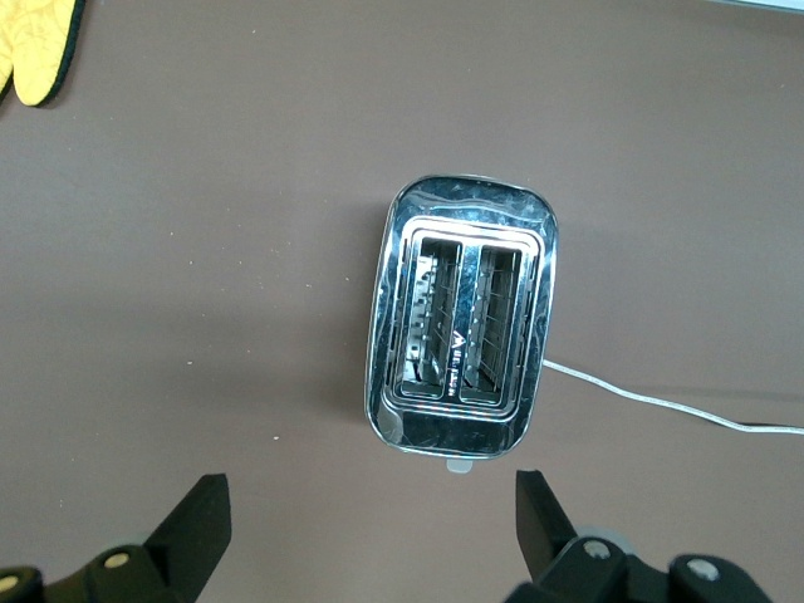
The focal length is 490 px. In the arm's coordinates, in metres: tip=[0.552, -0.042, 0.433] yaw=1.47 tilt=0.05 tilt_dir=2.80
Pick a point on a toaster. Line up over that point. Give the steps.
Toaster: at (461, 331)
Spot straight below the gripper: (386, 354)
Offset right in the picture ≈ 0.065 m
Offset up in the picture ≈ 0.019 m
Picture right, in the arm's axes = (cos(yaw), sin(yaw)) = (cos(1.47), sin(1.47)) = (0.101, 0.995)
Picture up, in the arm's axes = (-sin(yaw), cos(yaw)) = (-0.995, 0.101)
Move = offset right × picture right + offset up × picture up = 0.065 × (0.101, 0.995) + 0.019 × (-0.995, 0.101) = (-0.012, 0.067) m
New position = tip + move = (0.552, -0.042) + (-0.012, 0.067) = (0.540, 0.025) m
Length of the move = √((-0.012)² + 0.067²) = 0.068 m
Lined up to begin with (within 0.02 m)? 0.068 ≥ 0.02, so no
